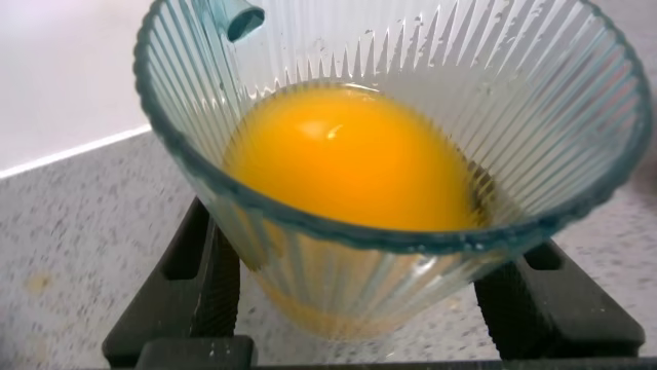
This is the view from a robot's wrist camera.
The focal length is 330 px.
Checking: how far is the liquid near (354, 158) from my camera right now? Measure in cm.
10.9 centimetres
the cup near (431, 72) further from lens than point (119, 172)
no
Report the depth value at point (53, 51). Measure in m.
0.202 metres
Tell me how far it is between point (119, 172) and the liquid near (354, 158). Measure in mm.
215 millimetres
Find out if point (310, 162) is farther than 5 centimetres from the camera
yes
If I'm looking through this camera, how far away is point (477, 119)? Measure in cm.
10.0 centimetres
